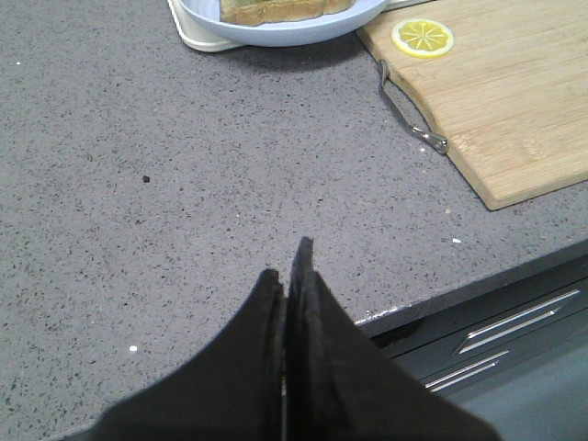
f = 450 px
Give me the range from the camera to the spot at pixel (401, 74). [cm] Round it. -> 40cm
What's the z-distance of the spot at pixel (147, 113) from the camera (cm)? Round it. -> 41cm
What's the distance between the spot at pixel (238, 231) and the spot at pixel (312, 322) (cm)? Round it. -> 25cm
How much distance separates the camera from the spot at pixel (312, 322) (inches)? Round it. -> 4in
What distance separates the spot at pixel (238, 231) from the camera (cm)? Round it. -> 33cm
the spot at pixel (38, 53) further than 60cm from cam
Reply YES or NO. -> NO
